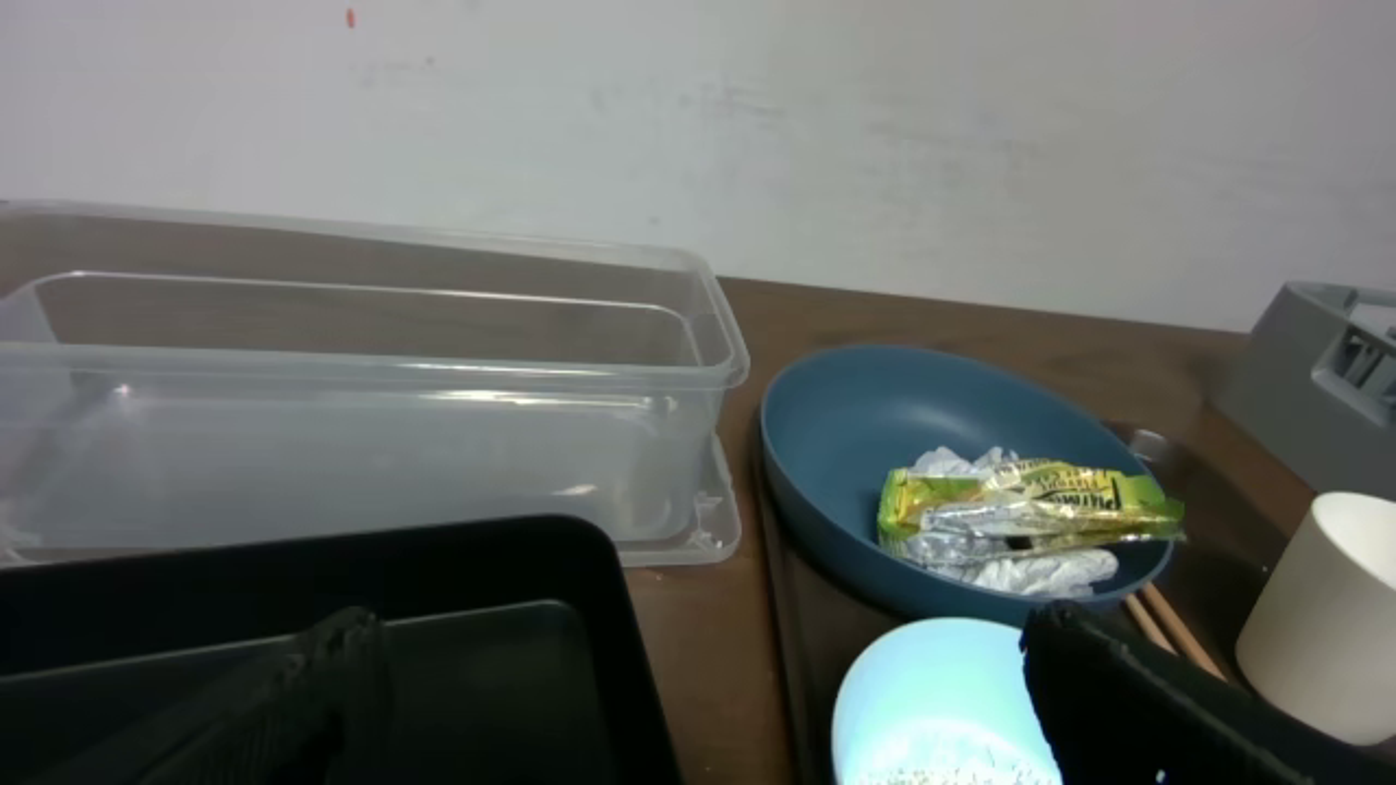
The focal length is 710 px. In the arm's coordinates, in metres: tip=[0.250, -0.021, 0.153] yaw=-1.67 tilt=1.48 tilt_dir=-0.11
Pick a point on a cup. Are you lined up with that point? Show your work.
Cup: at (1316, 646)
Where the gripper would land, going straight down: below the image
Gap right in the image ≈ 0.264 m
Gap up in the image ≈ 0.123 m
Image right, in the arm's axes = (cos(yaw), sin(yaw)) = (cos(-1.67), sin(-1.67)) = (-0.099, -0.995)
Image up, in the arm's axes = (-sin(yaw), cos(yaw)) = (0.995, -0.099)
Move = gap right · image right + gap up · image up = 0.264 · (-0.099, -0.995) + 0.123 · (0.995, -0.099) = (0.096, -0.275) m
Goal = tip + move = (0.250, -0.021) + (0.096, -0.275) = (0.346, -0.296) m
Length of the move = √(0.096² + (-0.275)²) = 0.291 m
Lined up (within 0.02 m)? 0.291 ≥ 0.02, so no
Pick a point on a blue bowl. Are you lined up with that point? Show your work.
Blue bowl: at (864, 404)
Where the gripper would land, going straight down: below the image
Gap right in the image ≈ 0.119 m
Gap up in the image ≈ 0.298 m
Image right, in the arm's axes = (cos(yaw), sin(yaw)) = (cos(-1.67), sin(-1.67)) = (-0.099, -0.995)
Image up, in the arm's axes = (-sin(yaw), cos(yaw)) = (0.995, -0.099)
Move = gap right · image right + gap up · image up = 0.119 · (-0.099, -0.995) + 0.298 · (0.995, -0.099) = (0.285, -0.148) m
Goal = tip + move = (0.250, -0.021) + (0.285, -0.148) = (0.535, -0.169) m
Length of the move = √(0.285² + (-0.148)²) = 0.321 m
Lined up (within 0.02 m)? 0.321 ≥ 0.02, so no
